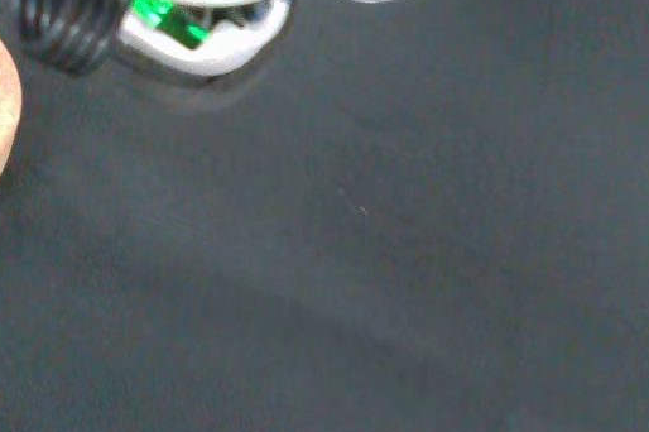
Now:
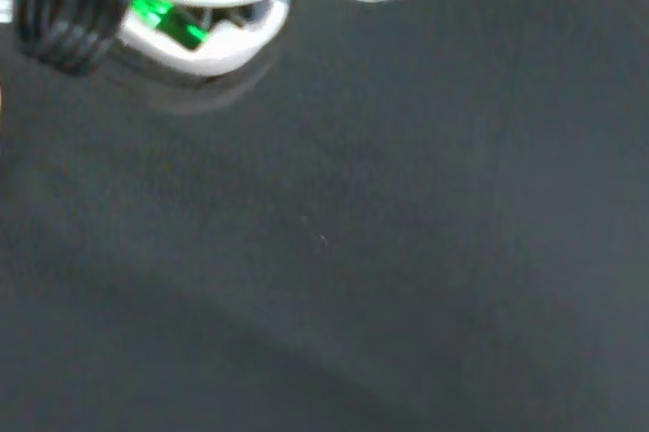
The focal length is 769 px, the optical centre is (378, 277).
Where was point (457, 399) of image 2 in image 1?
[516, 364]
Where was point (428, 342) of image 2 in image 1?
[480, 308]
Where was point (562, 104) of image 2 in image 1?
[602, 54]
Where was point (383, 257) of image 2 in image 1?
[425, 224]
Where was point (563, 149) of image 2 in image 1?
[607, 100]
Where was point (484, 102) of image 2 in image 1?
[518, 59]
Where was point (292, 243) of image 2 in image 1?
[329, 217]
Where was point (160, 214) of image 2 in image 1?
[194, 197]
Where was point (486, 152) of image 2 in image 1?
[525, 109]
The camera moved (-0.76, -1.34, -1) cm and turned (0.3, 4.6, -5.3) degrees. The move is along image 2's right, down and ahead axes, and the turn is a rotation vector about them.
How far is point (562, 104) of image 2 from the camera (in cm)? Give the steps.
In image 1: (602, 54)
Lens distortion: small
Corrected for the turn = (602, 54) rotated by (-0.3, -4.6, 5.3) degrees = (555, 81)
Shift in y = 81 − 104 = -23 px
Pixels from centre = 81 − 277 = -196 px
Depth = (focal length × move down − pixels from centre × move ahead) ÷ shift = (769 × (-1.34) − (-196) × (-1)) ÷ (-23) = (-1030.46 − 196) ÷ (-23) = -1226.46 ÷ (-23) = 53.3 cm
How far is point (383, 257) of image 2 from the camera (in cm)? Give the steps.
In image 1: (425, 224)
Lens distortion: small
Corrected for the turn = (425, 224) rotated by (-0.3, -4.6, 5.3) degrees = (368, 230)
Shift in y = 230 − 257 = -27 px
Pixels from centre = 230 − 277 = -47 px
Depth = (focal length × move down − pixels from centre × move ahead) ÷ shift = (769 × (-1.34) − (-47) × (-1)) ÷ (-27) = (-1030.46 − 47) ÷ (-27) = -1077.46 ÷ (-27) = 39.9 cm
